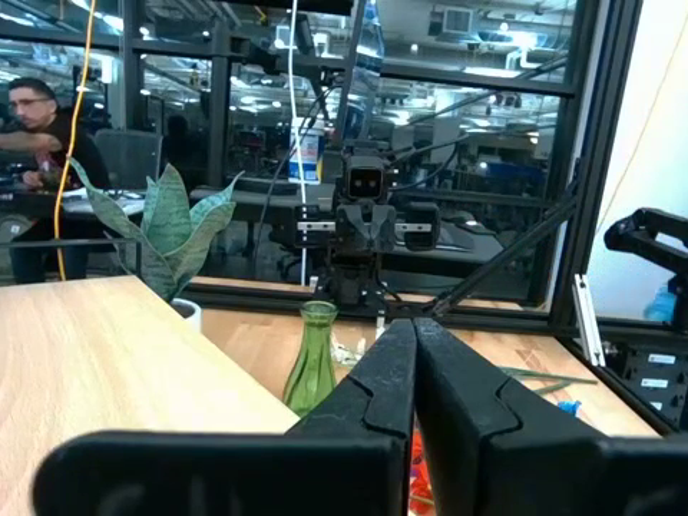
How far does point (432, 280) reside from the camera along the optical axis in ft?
3.566

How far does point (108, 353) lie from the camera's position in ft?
0.910

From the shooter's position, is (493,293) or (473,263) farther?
(473,263)

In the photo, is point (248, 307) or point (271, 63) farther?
point (271, 63)

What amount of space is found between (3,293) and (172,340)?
0.518 feet

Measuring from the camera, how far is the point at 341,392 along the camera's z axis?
0.071 m

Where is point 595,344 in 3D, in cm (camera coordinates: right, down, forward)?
(38.5, 13.3, 69.4)

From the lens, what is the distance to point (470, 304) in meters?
0.916

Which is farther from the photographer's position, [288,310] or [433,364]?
[288,310]

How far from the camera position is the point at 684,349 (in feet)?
2.521

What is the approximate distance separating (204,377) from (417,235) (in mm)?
413

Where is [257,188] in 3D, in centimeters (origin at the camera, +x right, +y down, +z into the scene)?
(-22.0, -17.7, 119.4)

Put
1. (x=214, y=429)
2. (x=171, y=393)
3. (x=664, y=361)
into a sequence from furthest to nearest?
(x=664, y=361) → (x=171, y=393) → (x=214, y=429)

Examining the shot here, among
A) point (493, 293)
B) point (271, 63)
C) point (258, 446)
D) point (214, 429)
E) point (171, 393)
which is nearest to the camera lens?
point (258, 446)

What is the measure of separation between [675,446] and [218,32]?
1232 mm

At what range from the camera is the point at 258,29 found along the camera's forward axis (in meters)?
1.133

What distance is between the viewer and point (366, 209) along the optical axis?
597 millimetres

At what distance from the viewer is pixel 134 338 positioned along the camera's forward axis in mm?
297

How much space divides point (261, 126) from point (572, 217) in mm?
805

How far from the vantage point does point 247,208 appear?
44.23 inches

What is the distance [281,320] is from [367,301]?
0.494 ft

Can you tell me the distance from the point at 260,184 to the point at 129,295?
33.55 inches

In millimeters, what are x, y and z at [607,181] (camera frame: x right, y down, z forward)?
(431, -126, 744)
